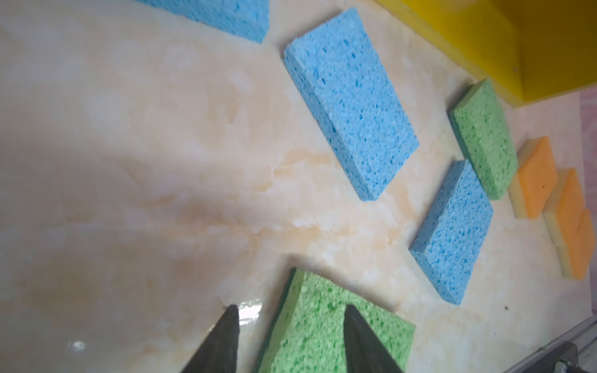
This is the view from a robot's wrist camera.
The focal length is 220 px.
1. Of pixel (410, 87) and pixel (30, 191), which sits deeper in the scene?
pixel (410, 87)
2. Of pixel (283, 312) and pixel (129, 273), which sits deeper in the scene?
pixel (283, 312)
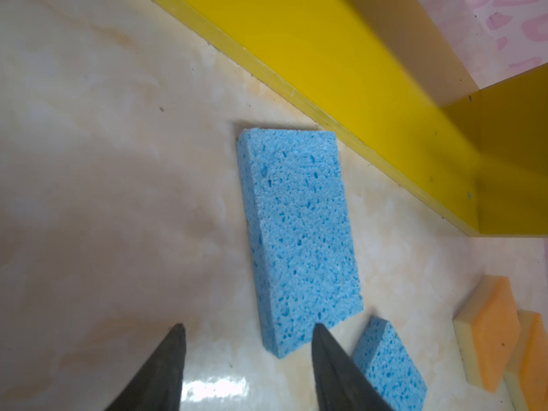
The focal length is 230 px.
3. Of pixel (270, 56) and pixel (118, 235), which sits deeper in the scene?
pixel (270, 56)
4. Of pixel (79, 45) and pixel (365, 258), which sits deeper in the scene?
pixel (365, 258)
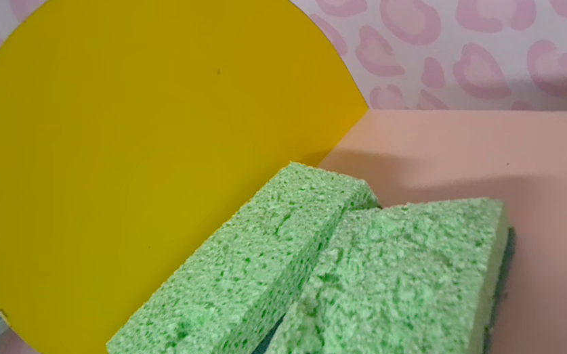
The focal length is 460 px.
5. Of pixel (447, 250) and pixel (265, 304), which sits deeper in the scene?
pixel (265, 304)
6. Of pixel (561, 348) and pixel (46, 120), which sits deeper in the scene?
pixel (46, 120)
